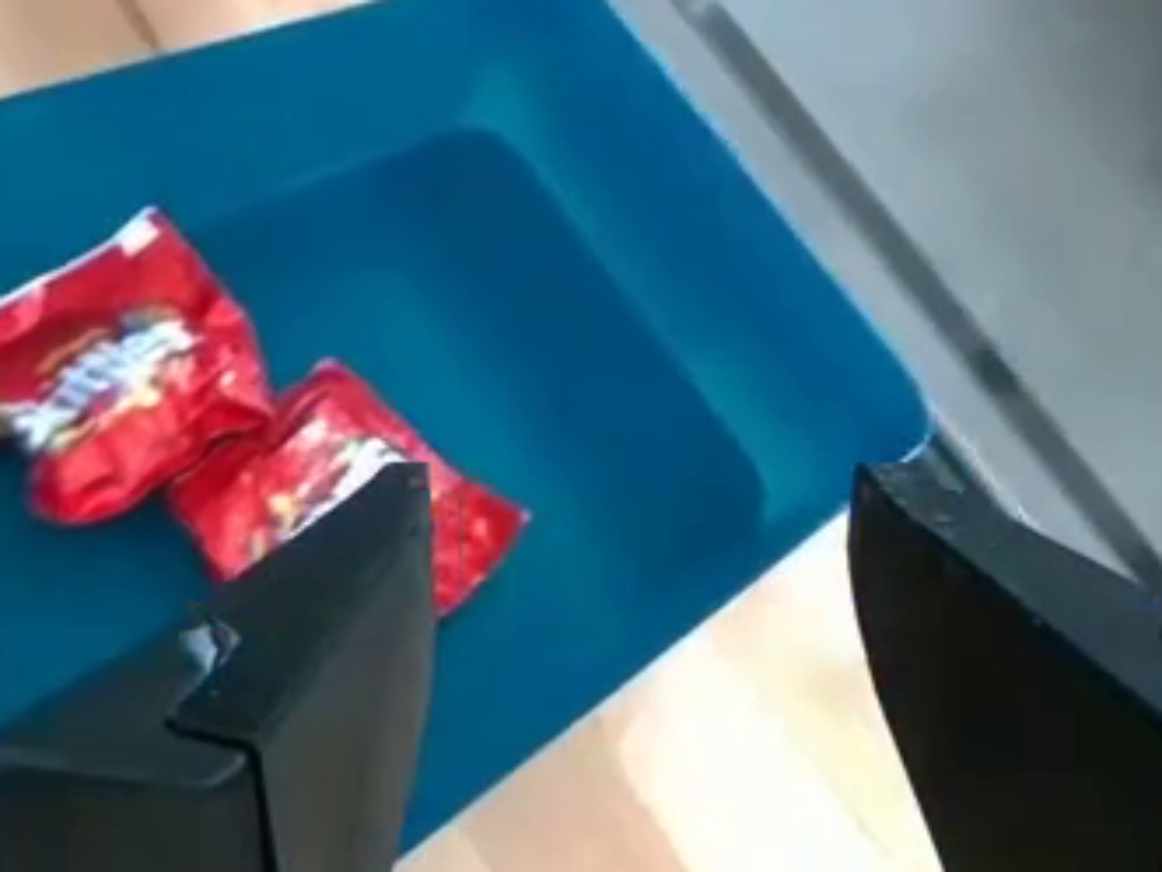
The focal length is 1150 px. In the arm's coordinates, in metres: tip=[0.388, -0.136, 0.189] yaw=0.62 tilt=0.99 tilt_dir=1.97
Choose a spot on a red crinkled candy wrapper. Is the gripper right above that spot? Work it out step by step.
Red crinkled candy wrapper: pixel (99, 369)
Spot straight below the gripper: (339, 856)
Gap right in the image ~ -0.075 m
Gap up in the image ~ 0.104 m
Image right, in the arm's axes = (cos(yaw), sin(yaw)) = (cos(0.62), sin(0.62)) = (0.814, 0.581)
Image up, in the arm's axes = (-sin(yaw), cos(yaw)) = (-0.581, 0.814)
Move = gap right * image right + gap up * image up = -0.075 * (0.814, 0.581) + 0.104 * (-0.581, 0.814) = (-0.121, 0.041) m
Target = tip + move = (0.388, -0.136) + (-0.121, 0.041) = (0.267, -0.095) m
Distance to move = sqrt((-0.121)**2 + 0.041**2) = 0.128 m
Lined up (within 0.02 m)? 0.128 >= 0.02, so no
